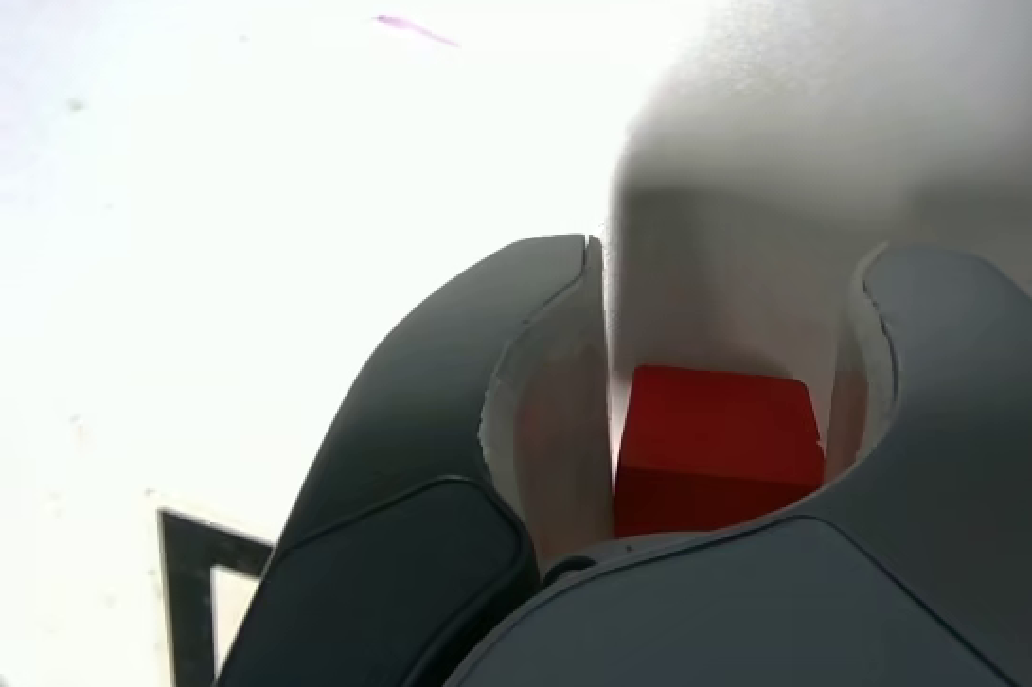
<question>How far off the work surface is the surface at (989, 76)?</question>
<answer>about 0 mm</answer>
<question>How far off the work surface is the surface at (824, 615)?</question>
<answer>about 116 mm</answer>
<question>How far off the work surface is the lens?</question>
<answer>about 160 mm</answer>
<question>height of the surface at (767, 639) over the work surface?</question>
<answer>about 118 mm</answer>
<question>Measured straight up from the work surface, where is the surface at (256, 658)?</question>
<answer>about 122 mm</answer>
